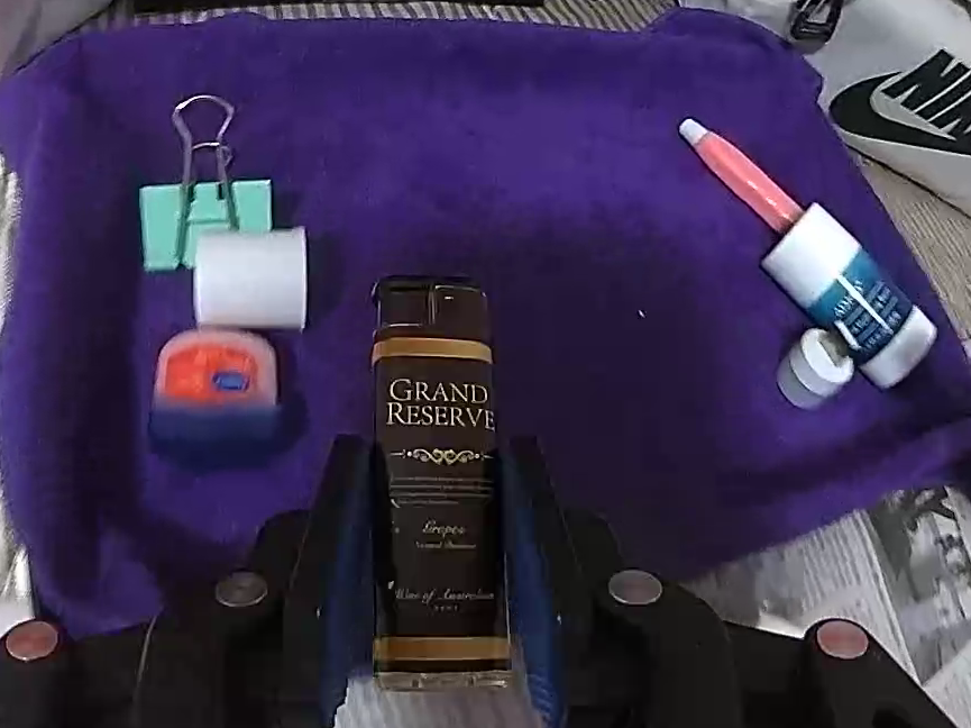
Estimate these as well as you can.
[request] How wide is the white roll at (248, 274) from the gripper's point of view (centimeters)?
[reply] Around 3.2 cm, I'd say.
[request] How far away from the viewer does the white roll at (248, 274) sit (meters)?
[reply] About 0.184 m from the camera.
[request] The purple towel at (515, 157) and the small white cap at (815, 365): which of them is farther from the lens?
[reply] The purple towel is deeper.
